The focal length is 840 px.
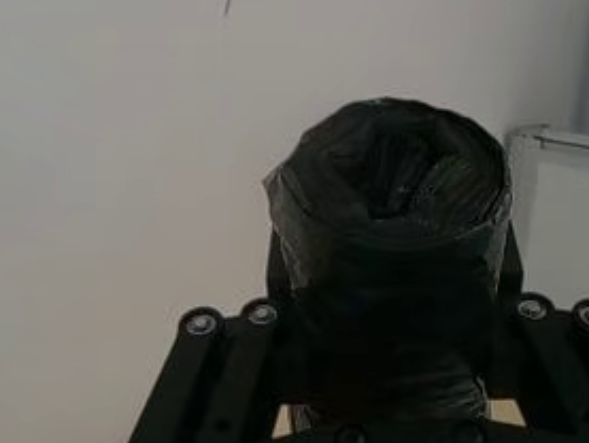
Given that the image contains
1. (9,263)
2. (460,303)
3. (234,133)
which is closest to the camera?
(460,303)

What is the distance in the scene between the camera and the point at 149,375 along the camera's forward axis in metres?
0.474

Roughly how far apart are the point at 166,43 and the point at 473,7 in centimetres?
36.9

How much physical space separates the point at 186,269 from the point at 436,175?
1.121 feet

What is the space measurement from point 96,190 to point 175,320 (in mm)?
110

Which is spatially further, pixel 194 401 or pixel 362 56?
pixel 362 56

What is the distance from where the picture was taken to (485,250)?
138 millimetres

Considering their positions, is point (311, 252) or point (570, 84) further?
point (570, 84)

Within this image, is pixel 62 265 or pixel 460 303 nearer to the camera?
pixel 460 303

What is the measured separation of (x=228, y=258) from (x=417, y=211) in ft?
1.226

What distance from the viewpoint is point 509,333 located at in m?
0.153

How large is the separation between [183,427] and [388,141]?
5.9 centimetres

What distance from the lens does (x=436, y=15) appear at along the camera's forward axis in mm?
635

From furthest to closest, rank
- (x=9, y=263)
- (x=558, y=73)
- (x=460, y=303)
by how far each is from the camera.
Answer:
(x=558, y=73) > (x=9, y=263) > (x=460, y=303)

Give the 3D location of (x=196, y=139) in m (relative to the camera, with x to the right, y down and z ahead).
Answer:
(-0.051, -0.044, 0.448)

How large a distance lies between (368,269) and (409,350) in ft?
0.062

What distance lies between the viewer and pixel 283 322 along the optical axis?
0.157 metres

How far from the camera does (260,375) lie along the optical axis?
148mm

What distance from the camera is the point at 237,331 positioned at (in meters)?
0.156

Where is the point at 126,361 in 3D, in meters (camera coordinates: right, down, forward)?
(-0.087, 0.071, 0.454)

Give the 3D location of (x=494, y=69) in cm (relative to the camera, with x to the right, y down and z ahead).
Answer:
(19.1, -14.5, 77.7)

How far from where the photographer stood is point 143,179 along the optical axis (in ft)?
1.388

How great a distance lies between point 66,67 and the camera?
0.359 m
